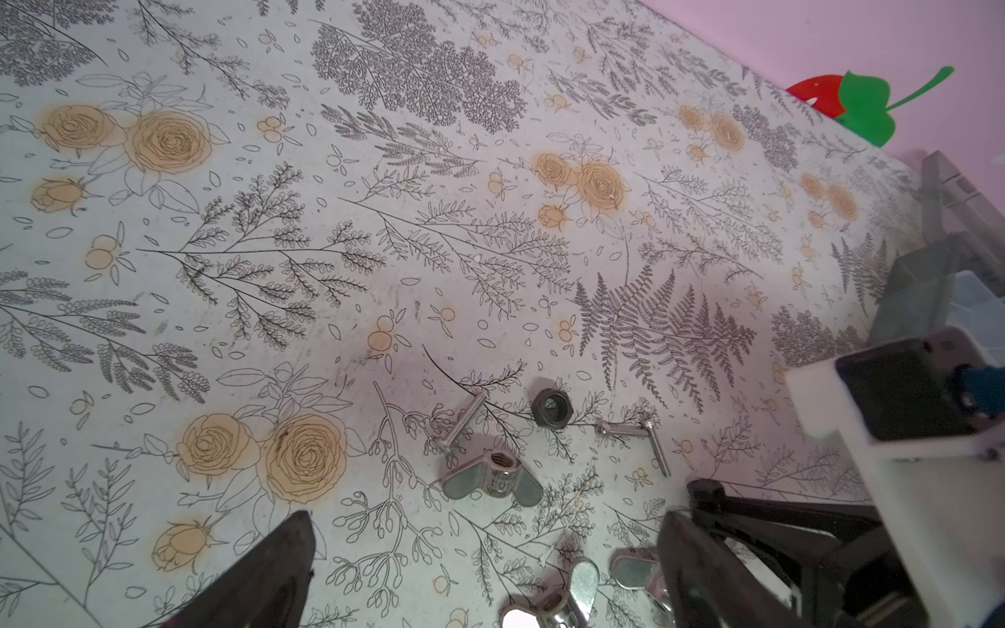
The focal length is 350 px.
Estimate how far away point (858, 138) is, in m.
0.402
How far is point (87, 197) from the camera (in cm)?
18.2
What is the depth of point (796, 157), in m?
0.361
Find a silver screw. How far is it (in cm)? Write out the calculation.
Location: (441, 443)
Endpoints: (437, 449), (487, 398)
Span in pixels = sqrt((487 - 437)^2 + (449 - 398)^2) = 71 px
True span: about 3.8 cm
Distance = focal length * true span / span in pixels = 350 * 3.8 / 71 = 18.7 cm
